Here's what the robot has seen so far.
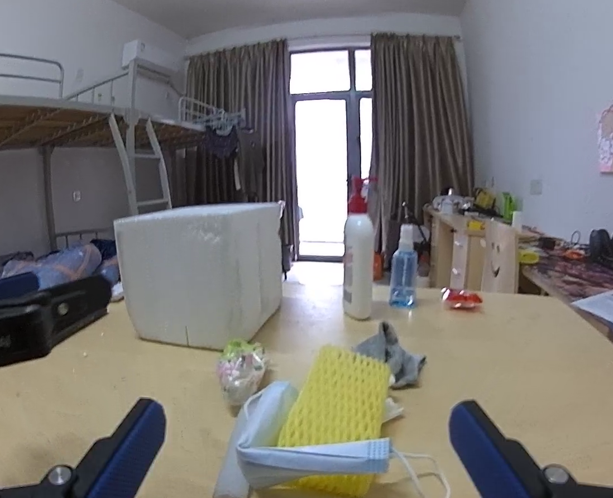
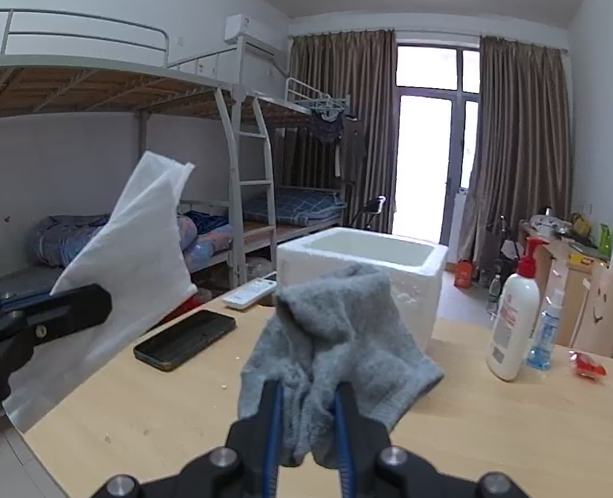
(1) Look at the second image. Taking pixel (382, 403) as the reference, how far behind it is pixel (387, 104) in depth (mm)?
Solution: Around 3411 millimeters.
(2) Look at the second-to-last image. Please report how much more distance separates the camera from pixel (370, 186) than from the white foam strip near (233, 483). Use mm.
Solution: Around 3483 millimeters.
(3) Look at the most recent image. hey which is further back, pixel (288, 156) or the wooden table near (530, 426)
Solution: Pixel (288, 156).
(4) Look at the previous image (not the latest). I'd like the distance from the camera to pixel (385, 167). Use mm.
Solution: Around 3515 millimeters.
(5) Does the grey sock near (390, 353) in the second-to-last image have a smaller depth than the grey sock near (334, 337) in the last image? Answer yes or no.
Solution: No.
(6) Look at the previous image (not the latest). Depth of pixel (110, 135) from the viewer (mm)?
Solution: Around 2269 millimeters.
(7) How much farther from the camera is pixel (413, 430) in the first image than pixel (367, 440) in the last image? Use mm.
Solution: 155 millimeters.
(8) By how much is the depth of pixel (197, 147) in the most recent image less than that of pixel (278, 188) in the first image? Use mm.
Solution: 860 millimeters.
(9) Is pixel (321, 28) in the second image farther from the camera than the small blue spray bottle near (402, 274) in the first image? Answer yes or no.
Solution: Yes.
